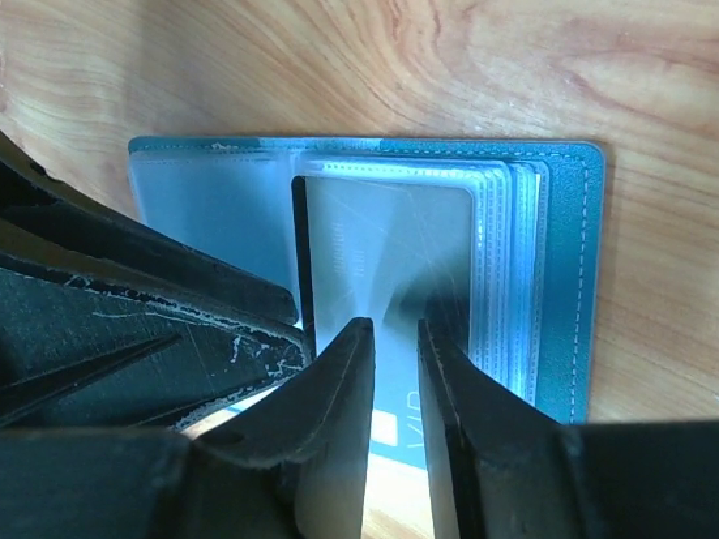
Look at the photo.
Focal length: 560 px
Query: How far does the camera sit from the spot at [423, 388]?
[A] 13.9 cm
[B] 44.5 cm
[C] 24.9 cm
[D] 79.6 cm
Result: [A] 13.9 cm
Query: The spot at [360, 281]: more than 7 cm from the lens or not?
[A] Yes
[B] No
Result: [A] Yes
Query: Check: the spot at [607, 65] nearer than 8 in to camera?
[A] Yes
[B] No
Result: [A] Yes
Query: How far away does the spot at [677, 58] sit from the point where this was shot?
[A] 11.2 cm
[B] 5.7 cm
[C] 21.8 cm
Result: [A] 11.2 cm
